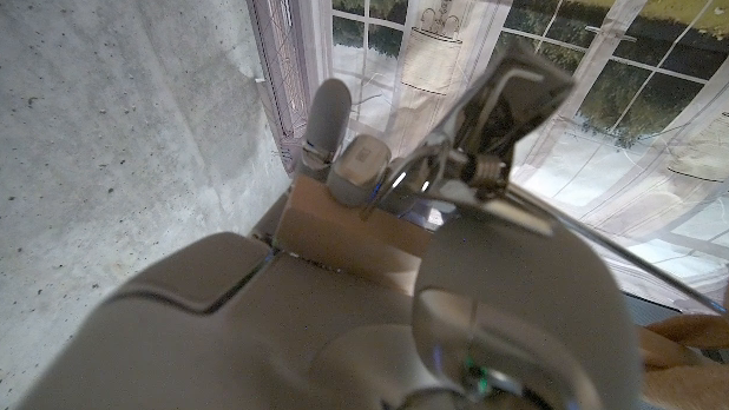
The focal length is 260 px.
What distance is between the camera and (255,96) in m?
0.939

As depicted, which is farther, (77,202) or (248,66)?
(248,66)

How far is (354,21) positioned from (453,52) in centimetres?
22.9

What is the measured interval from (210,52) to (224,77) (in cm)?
8.0

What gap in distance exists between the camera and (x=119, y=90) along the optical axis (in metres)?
0.500

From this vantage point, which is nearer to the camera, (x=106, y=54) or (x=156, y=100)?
(x=106, y=54)

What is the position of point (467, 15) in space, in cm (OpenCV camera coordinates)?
(19.8, -33.3, 51.0)

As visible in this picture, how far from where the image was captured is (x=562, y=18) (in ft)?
1.537

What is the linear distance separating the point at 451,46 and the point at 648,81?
0.353 metres

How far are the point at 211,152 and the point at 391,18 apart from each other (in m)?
0.597

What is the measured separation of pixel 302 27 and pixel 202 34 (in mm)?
242

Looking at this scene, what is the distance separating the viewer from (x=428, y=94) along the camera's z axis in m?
0.639

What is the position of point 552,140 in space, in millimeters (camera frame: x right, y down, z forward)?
(405, -127, 562)

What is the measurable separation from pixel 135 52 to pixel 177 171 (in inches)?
10.22

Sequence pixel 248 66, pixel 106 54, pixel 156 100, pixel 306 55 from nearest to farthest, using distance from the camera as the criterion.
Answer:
pixel 106 54, pixel 156 100, pixel 306 55, pixel 248 66

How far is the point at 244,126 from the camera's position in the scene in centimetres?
92.3

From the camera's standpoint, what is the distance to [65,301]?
0.500 m

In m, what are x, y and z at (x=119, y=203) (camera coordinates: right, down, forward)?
(-0.508, -0.002, 0.554)

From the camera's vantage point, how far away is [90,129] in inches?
18.48

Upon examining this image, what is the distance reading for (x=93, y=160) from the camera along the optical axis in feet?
1.597

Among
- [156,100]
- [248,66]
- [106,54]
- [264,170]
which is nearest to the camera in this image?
[106,54]

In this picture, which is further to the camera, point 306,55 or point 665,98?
point 306,55

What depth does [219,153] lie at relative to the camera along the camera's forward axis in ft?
2.728
